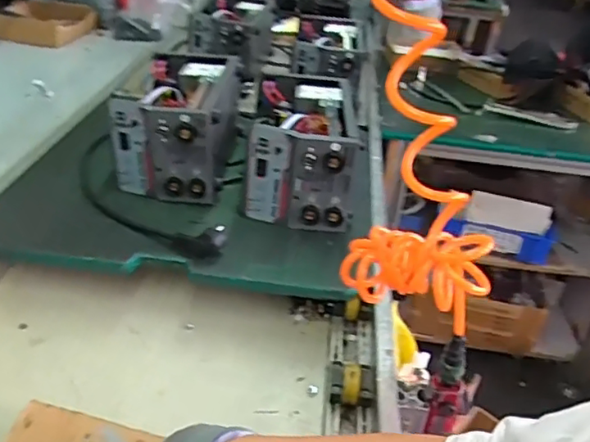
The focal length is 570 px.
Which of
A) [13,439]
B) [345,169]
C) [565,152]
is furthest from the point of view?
[565,152]

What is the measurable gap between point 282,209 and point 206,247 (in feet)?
0.474

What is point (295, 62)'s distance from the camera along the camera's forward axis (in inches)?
51.12

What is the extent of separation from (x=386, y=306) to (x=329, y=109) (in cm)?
38.0

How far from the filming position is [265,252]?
32.75 inches

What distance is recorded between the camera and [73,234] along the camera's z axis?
83.2cm

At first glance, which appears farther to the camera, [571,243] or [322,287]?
[571,243]

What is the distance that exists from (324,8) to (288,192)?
162.4 cm

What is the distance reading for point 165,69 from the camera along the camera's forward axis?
40.46 inches

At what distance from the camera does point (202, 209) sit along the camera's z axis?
0.902m

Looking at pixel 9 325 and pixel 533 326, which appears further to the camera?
pixel 533 326

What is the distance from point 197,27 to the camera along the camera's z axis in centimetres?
136.2

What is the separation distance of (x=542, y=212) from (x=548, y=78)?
0.363m

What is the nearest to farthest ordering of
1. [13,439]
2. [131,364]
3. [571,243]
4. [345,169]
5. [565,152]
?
[13,439], [131,364], [345,169], [565,152], [571,243]

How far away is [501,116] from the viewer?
1460 millimetres

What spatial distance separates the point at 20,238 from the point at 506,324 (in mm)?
1270

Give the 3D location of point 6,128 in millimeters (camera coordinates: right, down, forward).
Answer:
(-558, -179, 1102)

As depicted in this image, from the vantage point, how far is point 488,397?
5.492 feet

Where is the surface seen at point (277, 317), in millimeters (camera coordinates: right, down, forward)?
(-26, 141, 834)

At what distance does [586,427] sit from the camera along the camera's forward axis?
34.8 cm

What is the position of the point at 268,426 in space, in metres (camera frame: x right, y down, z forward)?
(-0.032, 0.248, 0.683)

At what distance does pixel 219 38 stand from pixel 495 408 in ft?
4.241

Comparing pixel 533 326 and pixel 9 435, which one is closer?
pixel 9 435
